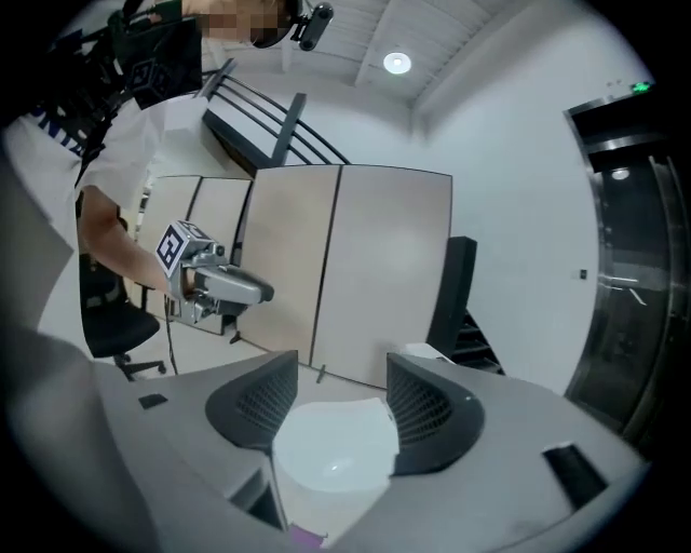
From the camera, how far is point (381,351)? Use feet. Format: JSON Answer: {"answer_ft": 3.9}
From the camera, how far is point (421,133)? Use feet. Format: JSON Answer: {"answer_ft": 10.0}
From the camera, how far is point (301,253)? Use feet. Format: JSON Answer: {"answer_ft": 4.3}
From the camera, how far is point (294,181)? Use feet. Format: JSON Answer: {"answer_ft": 4.3}
